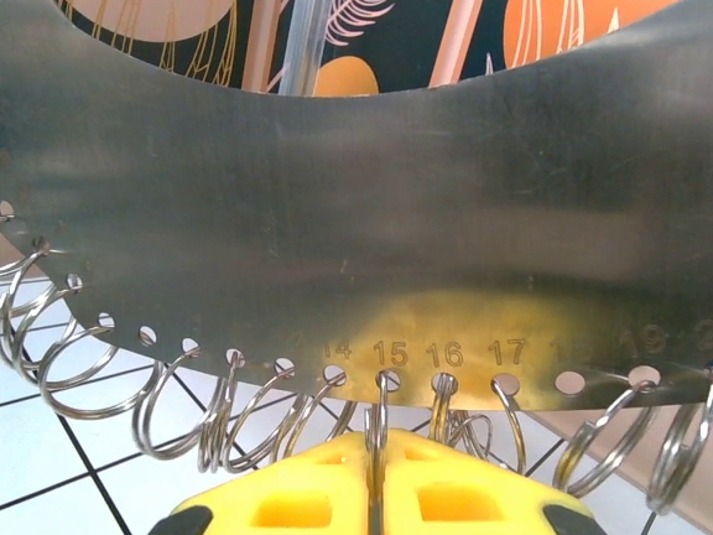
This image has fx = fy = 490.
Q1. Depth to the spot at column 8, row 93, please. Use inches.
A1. It's about 3.5in away.

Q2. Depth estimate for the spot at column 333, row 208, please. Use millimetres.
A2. I'd estimate 79mm.

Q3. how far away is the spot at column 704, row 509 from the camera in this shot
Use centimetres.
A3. Roughly 45.8cm.

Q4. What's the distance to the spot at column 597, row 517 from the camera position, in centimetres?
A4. I'd estimate 42.2cm.

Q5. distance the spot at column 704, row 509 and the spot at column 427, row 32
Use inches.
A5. 24.2in

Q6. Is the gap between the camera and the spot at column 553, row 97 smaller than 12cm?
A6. Yes.

